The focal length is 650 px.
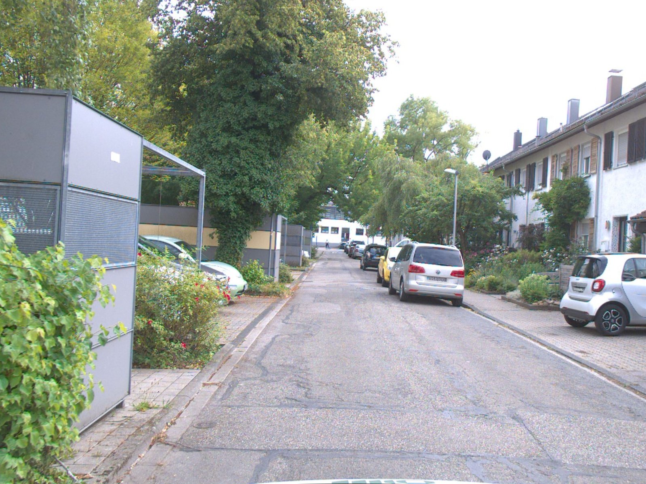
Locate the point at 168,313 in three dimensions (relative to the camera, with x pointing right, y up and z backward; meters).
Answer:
(-1.82, -0.80, -7.77)

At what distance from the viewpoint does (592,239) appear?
22.9 metres

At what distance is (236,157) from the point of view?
17907 millimetres

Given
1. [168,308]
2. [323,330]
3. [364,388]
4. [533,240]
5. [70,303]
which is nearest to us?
[70,303]

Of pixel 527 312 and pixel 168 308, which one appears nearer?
pixel 168 308

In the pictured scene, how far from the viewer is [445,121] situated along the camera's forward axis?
252 ft

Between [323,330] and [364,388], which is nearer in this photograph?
[364,388]

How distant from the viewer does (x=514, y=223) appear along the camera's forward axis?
33212 millimetres

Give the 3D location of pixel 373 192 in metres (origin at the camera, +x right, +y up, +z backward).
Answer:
(4.23, 3.89, -54.25)

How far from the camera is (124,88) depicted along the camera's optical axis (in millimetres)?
22708

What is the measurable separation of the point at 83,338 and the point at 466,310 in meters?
14.6

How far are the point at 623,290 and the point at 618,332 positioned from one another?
0.78 metres

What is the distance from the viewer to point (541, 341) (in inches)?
457

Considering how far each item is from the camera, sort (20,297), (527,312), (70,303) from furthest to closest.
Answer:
(527,312)
(70,303)
(20,297)

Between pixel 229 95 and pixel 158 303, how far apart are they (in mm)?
11262

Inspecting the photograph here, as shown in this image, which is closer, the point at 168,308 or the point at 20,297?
the point at 20,297

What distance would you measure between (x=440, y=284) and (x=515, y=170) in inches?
705

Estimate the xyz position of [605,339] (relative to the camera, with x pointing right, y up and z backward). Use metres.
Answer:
(5.29, -1.73, -12.02)

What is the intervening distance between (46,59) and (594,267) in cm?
1131

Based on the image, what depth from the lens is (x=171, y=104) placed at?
64.1ft

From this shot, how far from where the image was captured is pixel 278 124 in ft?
58.7

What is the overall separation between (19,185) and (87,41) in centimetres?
247

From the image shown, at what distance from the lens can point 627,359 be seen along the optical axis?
9939mm
